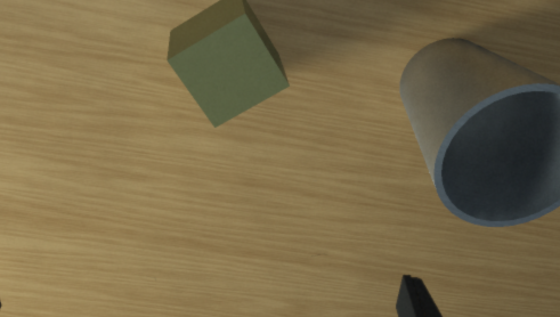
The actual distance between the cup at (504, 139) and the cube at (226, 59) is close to 14 cm.
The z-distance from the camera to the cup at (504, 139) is 29 cm.
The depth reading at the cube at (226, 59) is 24 cm.
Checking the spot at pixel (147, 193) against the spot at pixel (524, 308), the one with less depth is the spot at pixel (147, 193).
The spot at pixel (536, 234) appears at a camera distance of 37 cm.
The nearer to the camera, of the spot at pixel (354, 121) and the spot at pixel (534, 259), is the spot at pixel (354, 121).
